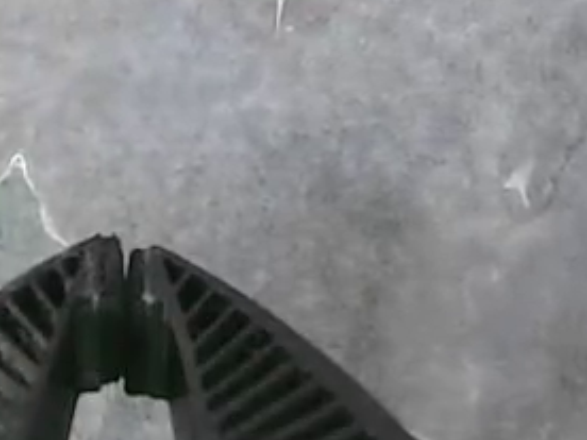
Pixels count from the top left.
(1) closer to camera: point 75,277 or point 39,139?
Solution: point 75,277
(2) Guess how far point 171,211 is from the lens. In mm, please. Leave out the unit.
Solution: 174
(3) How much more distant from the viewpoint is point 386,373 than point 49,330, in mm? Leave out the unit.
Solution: 55
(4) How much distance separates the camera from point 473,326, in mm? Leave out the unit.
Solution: 169
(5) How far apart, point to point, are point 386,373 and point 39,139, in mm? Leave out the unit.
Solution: 74
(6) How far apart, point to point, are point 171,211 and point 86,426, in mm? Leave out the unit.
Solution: 39
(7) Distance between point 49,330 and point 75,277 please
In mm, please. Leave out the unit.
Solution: 12
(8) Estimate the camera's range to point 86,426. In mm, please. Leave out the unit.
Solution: 165
